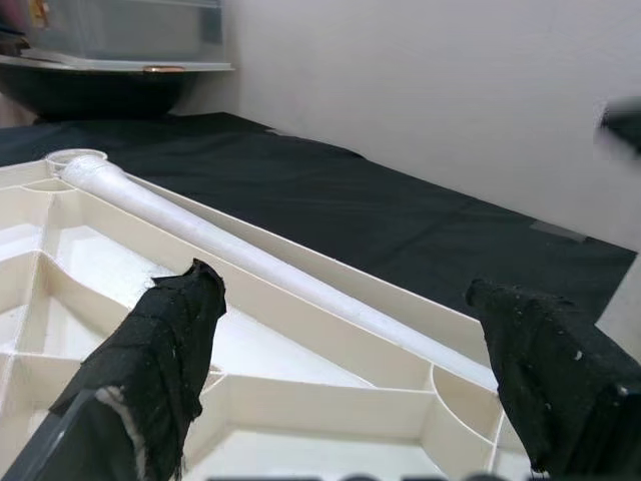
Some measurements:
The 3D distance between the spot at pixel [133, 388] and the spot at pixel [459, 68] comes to 583mm.
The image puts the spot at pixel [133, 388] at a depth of 60mm.
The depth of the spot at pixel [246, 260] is 268mm.
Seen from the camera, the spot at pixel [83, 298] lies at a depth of 238mm.
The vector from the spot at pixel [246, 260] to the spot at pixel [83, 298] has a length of 98mm.
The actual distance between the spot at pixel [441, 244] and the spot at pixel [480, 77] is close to 261mm.
